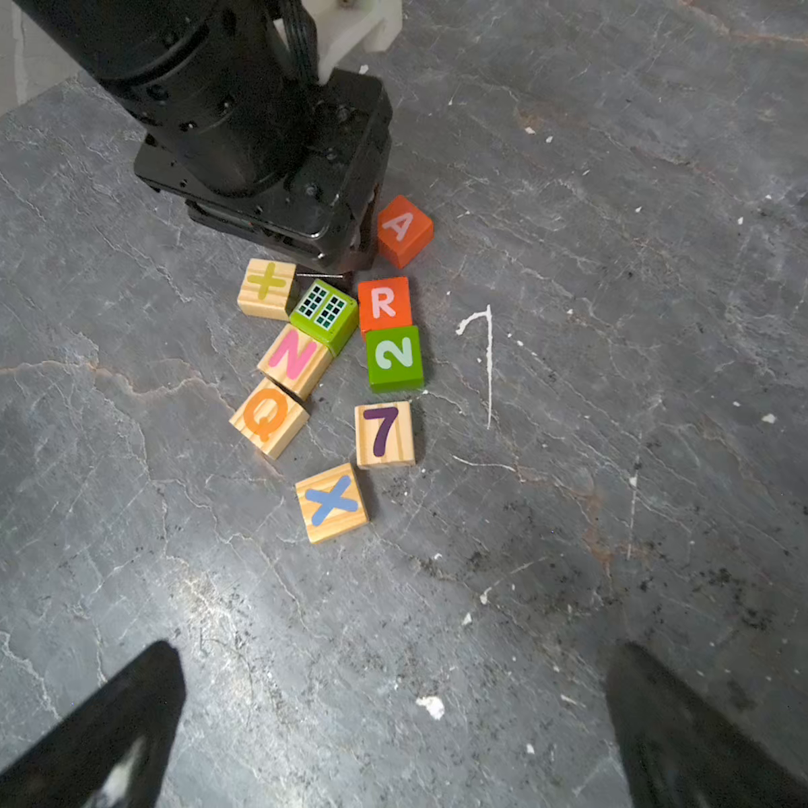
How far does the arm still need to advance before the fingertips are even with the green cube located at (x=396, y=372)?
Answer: About 16.0 centimeters along the axis.
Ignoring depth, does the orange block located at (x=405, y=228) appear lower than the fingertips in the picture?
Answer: No.
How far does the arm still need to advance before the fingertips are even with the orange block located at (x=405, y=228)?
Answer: About 22.0 centimeters along the axis.
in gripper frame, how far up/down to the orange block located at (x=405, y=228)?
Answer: It's 5.5 centimeters up.
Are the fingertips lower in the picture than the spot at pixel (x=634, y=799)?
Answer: No.
